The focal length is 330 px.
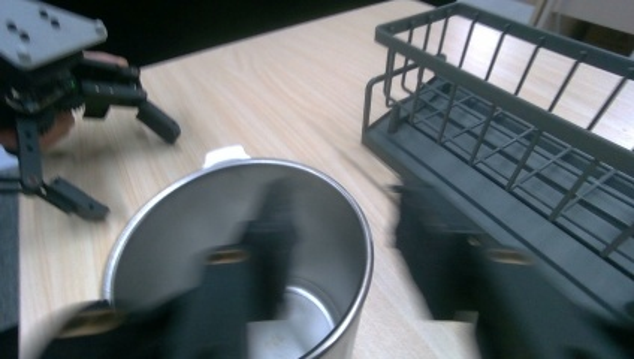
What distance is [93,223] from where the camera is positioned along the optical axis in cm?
24.3

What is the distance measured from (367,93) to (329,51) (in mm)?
199

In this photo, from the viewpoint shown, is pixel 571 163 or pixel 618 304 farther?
pixel 571 163

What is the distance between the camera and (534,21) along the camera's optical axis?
1432 mm

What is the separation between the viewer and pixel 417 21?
0.246m

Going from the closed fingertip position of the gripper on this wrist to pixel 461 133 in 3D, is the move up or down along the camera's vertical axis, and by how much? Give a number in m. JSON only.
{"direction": "up", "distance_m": 0.039}

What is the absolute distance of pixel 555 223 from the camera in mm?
205

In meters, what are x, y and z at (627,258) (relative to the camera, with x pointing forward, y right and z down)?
(0.184, 0.177, 0.045)

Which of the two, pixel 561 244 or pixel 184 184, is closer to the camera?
pixel 184 184

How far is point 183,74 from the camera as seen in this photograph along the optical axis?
0.402 meters

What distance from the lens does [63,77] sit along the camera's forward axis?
0.238 meters

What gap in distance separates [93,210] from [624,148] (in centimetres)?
30.0

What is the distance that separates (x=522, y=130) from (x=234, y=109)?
0.869 feet

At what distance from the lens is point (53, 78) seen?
0.724ft

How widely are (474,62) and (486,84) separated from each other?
0.904ft

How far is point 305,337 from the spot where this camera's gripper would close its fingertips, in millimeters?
109

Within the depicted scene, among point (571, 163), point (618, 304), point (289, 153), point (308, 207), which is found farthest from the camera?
point (289, 153)

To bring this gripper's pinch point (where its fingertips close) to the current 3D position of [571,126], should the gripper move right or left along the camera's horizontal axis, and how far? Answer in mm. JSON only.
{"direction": "right", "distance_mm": 107}

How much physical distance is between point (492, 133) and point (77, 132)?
0.384 meters

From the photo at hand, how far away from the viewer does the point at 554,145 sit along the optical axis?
0.761ft

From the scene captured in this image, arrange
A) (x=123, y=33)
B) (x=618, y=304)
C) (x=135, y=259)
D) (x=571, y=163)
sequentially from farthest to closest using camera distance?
(x=123, y=33) → (x=571, y=163) → (x=618, y=304) → (x=135, y=259)

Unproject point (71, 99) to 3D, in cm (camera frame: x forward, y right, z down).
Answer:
(25.0, -19.0, -6.2)

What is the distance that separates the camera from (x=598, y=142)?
0.456 feet

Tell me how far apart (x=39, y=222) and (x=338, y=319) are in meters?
0.236

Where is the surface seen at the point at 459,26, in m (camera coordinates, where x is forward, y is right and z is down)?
(0.487, 0.216, -0.231)

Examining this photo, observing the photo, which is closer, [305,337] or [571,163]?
[305,337]

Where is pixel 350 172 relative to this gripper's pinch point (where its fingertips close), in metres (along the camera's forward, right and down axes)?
(0.161, 0.020, -0.012)
